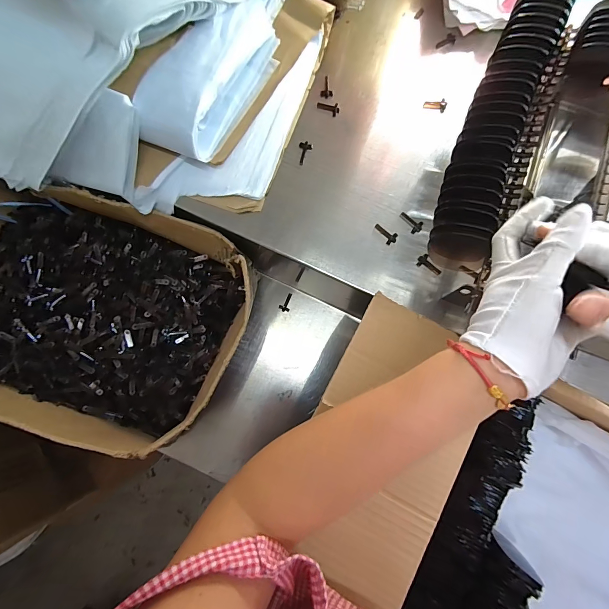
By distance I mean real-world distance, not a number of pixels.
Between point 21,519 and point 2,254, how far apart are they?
33.9 centimetres

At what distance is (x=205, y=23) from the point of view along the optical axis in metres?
0.364

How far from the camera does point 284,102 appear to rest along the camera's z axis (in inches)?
16.28

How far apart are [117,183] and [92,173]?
29mm

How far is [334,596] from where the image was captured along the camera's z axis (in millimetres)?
264

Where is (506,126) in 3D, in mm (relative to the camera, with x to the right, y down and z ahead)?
(194, -171, 320)

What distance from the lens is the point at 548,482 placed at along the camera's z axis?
0.367 metres

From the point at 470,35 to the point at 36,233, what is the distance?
65.7cm

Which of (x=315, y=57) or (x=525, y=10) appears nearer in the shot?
(x=525, y=10)

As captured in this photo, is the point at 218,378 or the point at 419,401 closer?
the point at 419,401

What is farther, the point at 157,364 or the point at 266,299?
the point at 266,299

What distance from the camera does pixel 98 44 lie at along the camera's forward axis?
0.995 ft

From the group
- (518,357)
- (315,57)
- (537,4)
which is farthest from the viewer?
(315,57)

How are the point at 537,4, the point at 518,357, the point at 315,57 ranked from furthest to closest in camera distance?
the point at 315,57
the point at 537,4
the point at 518,357

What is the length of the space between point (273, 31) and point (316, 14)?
5.9 centimetres

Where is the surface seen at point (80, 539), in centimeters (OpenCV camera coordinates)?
(-78.1, 81.7, 116.4)

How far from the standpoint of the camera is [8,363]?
0.415 m

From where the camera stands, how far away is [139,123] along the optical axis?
1.160ft

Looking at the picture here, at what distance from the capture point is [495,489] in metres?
0.335

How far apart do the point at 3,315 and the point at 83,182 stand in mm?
219

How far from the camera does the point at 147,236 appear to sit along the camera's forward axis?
0.482 meters

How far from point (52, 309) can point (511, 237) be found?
52.4cm

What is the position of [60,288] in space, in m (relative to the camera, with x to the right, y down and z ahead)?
(-0.325, -0.022, 0.444)
